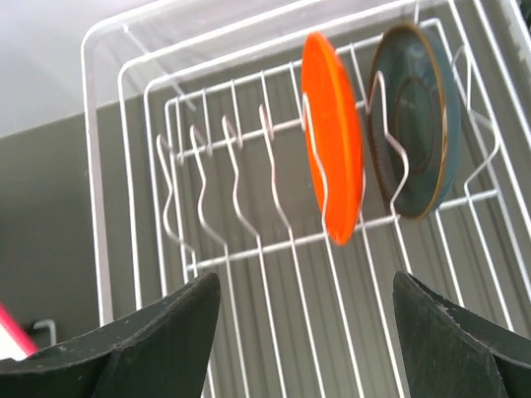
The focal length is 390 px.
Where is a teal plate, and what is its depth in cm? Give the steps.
Pixel: (419, 118)
Edges: (411, 25), (411, 219)
Apparent size = 219 - 25 = 194 px
Actual size ~ 13.2 cm
Distance = focal length * actual size / apparent size = 390 * 13.2 / 194 = 26.5 cm
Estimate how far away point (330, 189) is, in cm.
28.0
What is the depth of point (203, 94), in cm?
38.7
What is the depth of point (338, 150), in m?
0.236
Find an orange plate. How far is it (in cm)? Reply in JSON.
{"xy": [334, 137], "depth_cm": 24.2}
